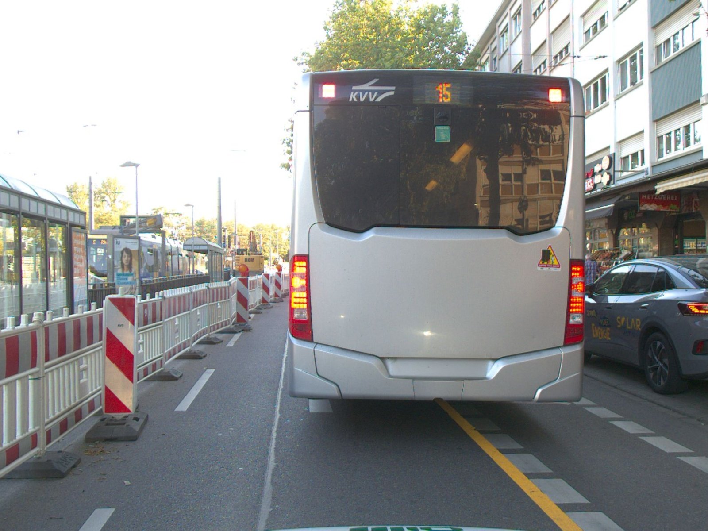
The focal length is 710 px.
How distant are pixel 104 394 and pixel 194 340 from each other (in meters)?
5.30

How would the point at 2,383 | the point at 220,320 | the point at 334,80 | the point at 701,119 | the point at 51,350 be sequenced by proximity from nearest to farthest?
1. the point at 2,383
2. the point at 51,350
3. the point at 334,80
4. the point at 220,320
5. the point at 701,119

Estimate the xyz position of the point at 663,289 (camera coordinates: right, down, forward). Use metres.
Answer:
(3.89, 0.28, 8.90)

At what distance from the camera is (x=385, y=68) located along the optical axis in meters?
5.91

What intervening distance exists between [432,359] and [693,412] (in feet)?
11.6

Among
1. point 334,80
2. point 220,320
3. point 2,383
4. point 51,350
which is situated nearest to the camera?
point 2,383

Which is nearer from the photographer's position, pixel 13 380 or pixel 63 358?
pixel 13 380

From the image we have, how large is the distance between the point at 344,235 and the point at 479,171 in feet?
3.99

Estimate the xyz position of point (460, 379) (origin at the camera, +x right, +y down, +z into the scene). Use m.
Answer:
(0.87, 0.88, 5.77)

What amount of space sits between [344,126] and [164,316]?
186 inches

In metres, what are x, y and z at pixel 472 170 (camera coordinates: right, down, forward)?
(0.98, -0.75, 5.88)

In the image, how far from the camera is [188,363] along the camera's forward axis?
1111 centimetres

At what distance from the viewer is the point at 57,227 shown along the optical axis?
46.5 feet

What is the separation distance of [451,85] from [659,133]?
18.5 m

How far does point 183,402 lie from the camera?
786 cm

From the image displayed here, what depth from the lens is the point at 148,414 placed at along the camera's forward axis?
6.85 meters

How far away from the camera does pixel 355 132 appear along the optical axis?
19.2 ft

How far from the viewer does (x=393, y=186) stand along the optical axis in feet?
19.4

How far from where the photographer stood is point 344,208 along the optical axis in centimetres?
587

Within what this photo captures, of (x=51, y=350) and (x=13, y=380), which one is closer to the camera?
(x=13, y=380)

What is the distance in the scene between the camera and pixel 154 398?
818 centimetres

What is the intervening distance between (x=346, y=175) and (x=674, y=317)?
4692mm
